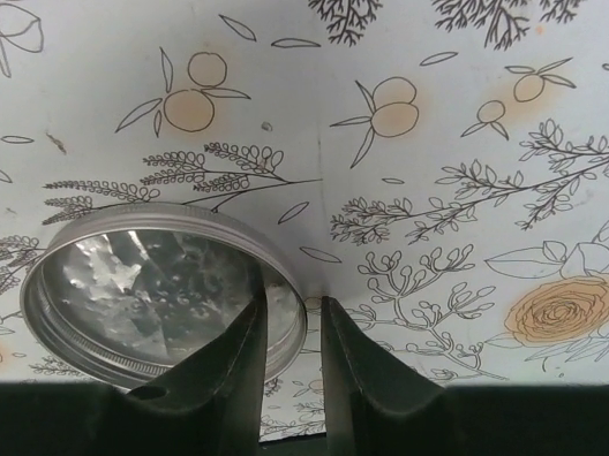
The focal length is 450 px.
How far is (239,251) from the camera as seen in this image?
13.4cm

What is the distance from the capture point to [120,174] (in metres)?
0.12

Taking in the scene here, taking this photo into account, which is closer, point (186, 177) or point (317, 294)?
point (186, 177)

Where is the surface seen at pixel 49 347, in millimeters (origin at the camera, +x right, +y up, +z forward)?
(-87, -41, 150)

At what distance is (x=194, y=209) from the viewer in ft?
0.40

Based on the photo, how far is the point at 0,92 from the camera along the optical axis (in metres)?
0.10

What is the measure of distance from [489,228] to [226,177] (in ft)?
0.25

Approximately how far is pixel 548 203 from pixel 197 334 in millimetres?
121

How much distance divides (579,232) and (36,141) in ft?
0.49

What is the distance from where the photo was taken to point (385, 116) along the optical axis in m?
0.11

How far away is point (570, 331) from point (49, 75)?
0.18 meters

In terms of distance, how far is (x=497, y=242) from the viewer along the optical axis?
5.37 inches

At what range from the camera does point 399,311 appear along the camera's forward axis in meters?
0.16

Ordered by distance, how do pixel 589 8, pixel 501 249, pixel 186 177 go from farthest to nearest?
pixel 501 249, pixel 186 177, pixel 589 8

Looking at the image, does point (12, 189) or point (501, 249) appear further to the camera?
point (501, 249)

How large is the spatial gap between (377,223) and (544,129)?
4.8 cm

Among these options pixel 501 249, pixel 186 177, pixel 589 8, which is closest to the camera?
pixel 589 8

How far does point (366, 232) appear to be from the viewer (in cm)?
13.2

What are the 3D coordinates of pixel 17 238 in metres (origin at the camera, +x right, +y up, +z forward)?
(-0.083, -0.003, 0.129)

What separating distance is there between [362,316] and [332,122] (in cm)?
7.6

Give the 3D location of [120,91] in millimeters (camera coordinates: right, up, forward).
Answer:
(-41, 30, 101)

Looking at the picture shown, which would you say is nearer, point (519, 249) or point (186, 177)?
point (186, 177)

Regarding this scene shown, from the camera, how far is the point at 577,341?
0.569 ft
